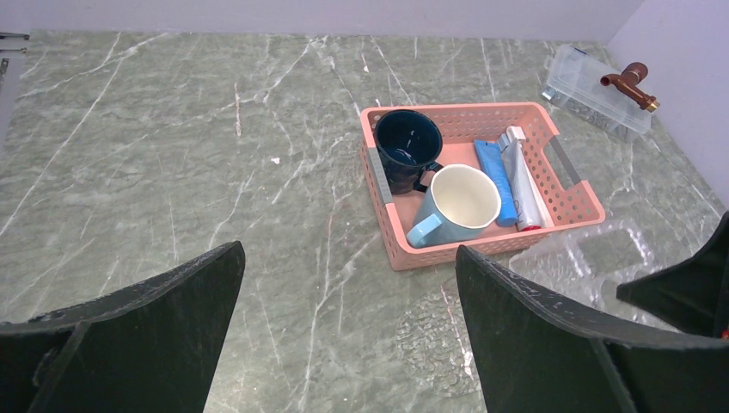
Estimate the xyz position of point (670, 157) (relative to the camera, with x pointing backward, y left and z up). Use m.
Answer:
(-0.707, -0.593, 0.098)

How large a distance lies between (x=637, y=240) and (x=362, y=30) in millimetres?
591

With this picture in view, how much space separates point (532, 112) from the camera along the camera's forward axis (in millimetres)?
570

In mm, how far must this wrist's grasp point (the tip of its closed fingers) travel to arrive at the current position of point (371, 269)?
327

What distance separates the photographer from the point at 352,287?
454mm

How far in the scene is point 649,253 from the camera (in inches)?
22.74

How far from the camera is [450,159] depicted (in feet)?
1.917

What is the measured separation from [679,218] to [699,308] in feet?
1.511

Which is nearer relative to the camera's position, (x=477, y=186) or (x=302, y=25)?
(x=477, y=186)

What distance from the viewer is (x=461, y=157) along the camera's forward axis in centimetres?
59.0

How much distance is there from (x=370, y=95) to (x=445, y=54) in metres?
0.206

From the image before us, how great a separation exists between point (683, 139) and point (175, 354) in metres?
0.960

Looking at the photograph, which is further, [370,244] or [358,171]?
[358,171]

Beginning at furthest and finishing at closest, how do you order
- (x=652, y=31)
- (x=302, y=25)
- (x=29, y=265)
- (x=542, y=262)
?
(x=652, y=31), (x=302, y=25), (x=542, y=262), (x=29, y=265)

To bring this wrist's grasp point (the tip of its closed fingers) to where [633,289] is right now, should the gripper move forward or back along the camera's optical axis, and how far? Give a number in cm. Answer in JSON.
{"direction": "forward", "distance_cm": 17.2}

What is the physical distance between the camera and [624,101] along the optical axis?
2.268 ft

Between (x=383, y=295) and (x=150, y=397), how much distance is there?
0.384 m

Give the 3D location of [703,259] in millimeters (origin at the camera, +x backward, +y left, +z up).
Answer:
(-266, -247, -37)

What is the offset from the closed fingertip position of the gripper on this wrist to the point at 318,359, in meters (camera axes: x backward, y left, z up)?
(-0.257, 0.043, -0.148)

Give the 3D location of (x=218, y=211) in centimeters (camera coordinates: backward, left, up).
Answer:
(-46.7, 18.3, -0.3)

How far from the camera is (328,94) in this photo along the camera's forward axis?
1.972ft

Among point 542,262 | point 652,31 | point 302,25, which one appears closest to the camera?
point 542,262

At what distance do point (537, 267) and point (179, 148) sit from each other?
0.520 m

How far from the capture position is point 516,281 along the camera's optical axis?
0.102m

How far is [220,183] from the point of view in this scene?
0.486 meters

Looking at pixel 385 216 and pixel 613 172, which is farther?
pixel 613 172

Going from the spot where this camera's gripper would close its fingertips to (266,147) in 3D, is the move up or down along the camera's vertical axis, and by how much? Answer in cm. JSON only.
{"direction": "up", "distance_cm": 10.5}
